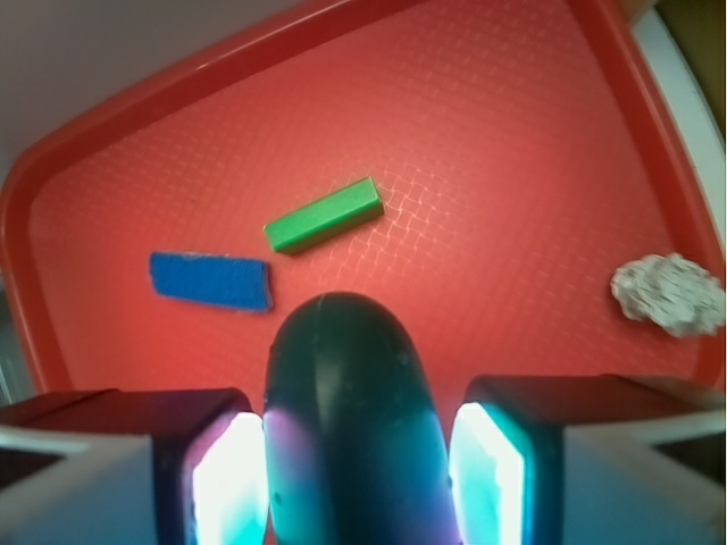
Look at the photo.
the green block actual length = 62 millimetres
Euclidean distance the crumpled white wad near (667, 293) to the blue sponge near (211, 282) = 236 millimetres
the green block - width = 22 millimetres
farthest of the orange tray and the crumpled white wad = the orange tray
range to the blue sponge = 214 millimetres
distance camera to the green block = 195 millimetres
